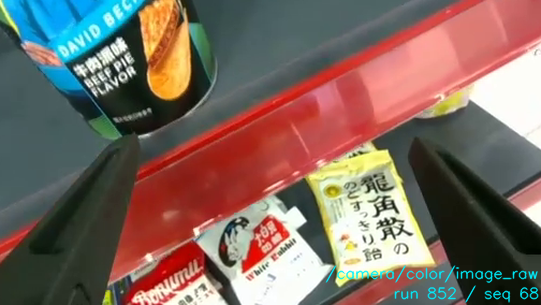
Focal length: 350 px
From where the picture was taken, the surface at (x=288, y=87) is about 149 mm away.
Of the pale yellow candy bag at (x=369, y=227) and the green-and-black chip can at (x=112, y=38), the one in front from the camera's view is the green-and-black chip can.
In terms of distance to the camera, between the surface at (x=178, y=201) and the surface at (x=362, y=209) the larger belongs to the surface at (x=362, y=209).
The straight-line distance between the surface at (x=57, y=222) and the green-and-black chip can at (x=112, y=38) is 61 mm.
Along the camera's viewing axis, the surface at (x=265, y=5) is 186 mm out.
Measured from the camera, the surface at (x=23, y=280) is 68 mm away.
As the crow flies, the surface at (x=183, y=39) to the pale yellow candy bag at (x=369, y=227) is 450 mm.
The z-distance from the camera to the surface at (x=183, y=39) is 131 mm.
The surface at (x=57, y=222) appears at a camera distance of 82 mm.
